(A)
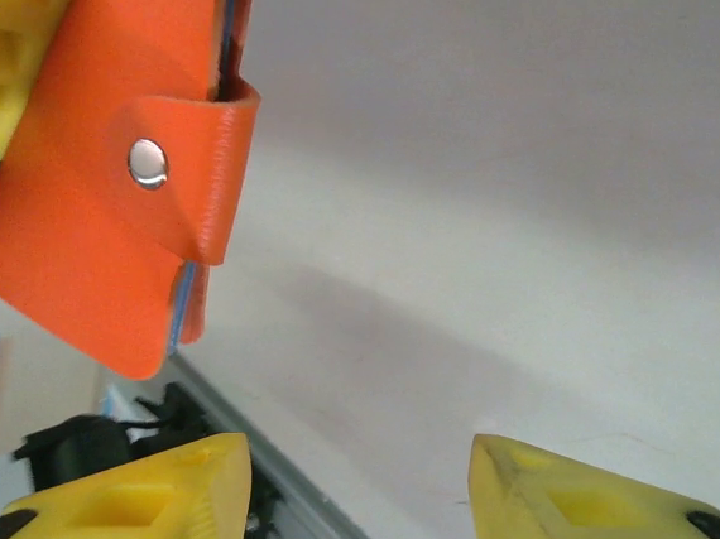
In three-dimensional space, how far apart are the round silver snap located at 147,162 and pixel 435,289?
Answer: Roughly 8.6 in
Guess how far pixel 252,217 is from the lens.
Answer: Roughly 17.2 in
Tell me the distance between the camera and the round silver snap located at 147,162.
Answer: Roughly 3.9 in
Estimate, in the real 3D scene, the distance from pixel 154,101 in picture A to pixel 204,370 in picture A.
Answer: Roughly 16.8 in
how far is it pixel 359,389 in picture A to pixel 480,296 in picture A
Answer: Roughly 4.4 in
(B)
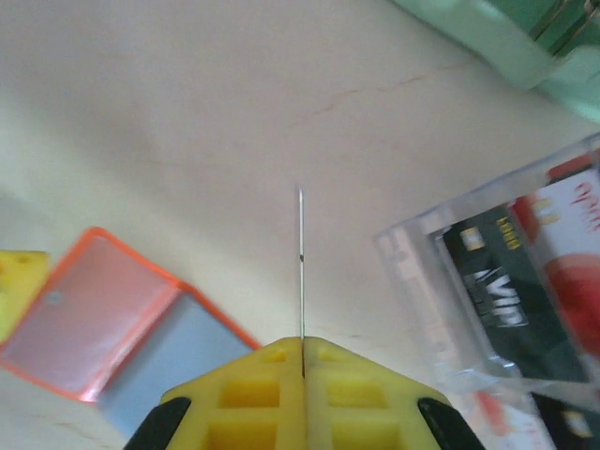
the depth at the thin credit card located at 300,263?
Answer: Roughly 9.7 in
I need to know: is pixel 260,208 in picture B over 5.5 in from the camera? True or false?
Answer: True
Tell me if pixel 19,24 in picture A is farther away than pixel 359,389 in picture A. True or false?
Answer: False
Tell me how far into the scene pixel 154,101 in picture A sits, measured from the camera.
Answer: Roughly 3.8 in
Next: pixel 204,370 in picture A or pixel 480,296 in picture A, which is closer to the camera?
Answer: Pixel 480,296 in picture A
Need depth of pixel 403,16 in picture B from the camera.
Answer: Roughly 10.1 in
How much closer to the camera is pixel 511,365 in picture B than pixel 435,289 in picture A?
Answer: 4.2 in
